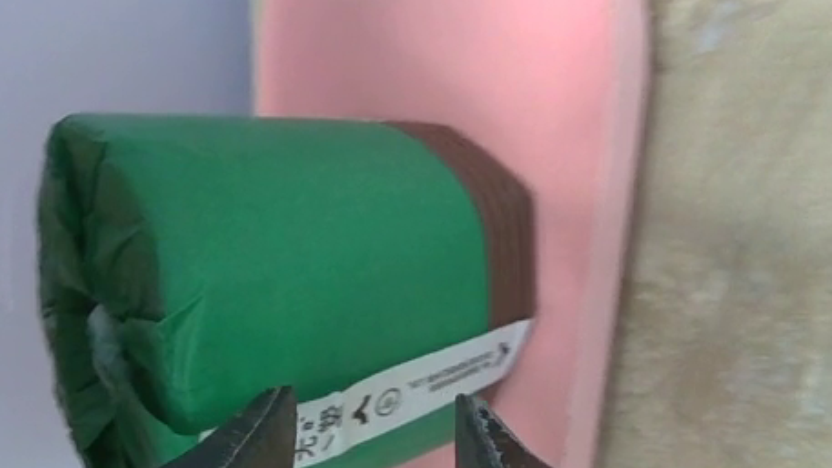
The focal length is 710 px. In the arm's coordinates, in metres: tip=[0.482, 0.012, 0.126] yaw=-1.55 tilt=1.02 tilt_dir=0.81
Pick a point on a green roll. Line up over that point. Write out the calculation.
Green roll: pixel (273, 284)
Going straight down, the gripper lands at: (616, 335)
Error right in the picture ≈ -0.011 m
Error up in the picture ≈ 0.026 m
Picture right, in the arm's axes = (cos(yaw), sin(yaw)) = (cos(-1.55), sin(-1.55)) = (0.021, -1.000)
Picture up, in the arm's axes = (-sin(yaw), cos(yaw)) = (1.000, 0.021)
Move = error right · picture right + error up · picture up = -0.011 · (0.021, -1.000) + 0.026 · (1.000, 0.021) = (0.026, 0.012) m
New position = tip + move = (0.482, 0.012) + (0.026, 0.012) = (0.508, 0.024) m
Distance to move = √(0.026² + 0.012²) = 0.029 m
Already lined up (within 0.02 m)? 0.029 ≥ 0.02, so no
